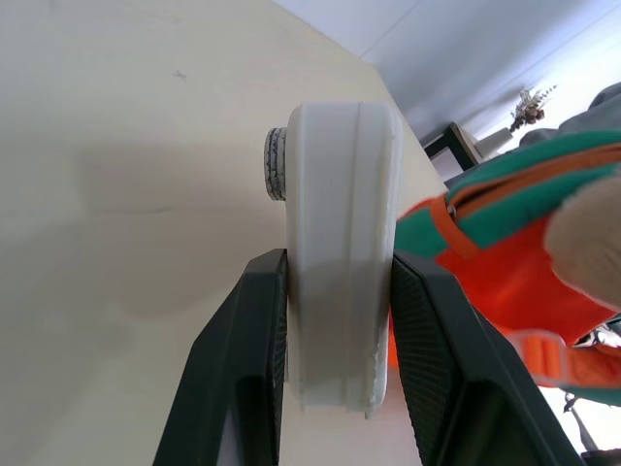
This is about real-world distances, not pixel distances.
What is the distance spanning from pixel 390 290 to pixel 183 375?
5.1 cm

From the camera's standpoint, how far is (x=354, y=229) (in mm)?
87

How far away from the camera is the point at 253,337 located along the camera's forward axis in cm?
6.6

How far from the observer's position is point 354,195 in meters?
0.086

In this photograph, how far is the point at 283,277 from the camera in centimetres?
8.6

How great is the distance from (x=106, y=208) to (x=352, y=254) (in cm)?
15.3

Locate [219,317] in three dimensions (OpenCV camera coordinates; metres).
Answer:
(-0.017, 0.015, 0.070)

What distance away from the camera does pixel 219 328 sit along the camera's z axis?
2.69 inches

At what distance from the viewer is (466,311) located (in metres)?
0.068

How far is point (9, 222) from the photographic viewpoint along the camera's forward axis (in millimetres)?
155

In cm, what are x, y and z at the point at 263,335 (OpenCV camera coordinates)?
(-0.8, 1.7, 6.6)

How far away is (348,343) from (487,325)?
38 mm

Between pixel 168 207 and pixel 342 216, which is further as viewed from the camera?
pixel 168 207

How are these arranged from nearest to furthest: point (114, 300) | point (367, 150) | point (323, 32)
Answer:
point (367, 150) → point (114, 300) → point (323, 32)

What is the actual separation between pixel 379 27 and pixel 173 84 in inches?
21.37

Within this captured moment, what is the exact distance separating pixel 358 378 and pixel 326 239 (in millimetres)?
40

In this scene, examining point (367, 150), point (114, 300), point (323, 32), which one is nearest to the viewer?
point (367, 150)

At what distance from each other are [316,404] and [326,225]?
0.170 feet

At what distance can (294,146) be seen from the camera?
3.41 inches

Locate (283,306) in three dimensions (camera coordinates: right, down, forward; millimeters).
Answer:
(-6, 15, 80)

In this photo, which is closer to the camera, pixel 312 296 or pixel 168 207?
pixel 312 296

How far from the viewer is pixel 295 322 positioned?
9.5cm
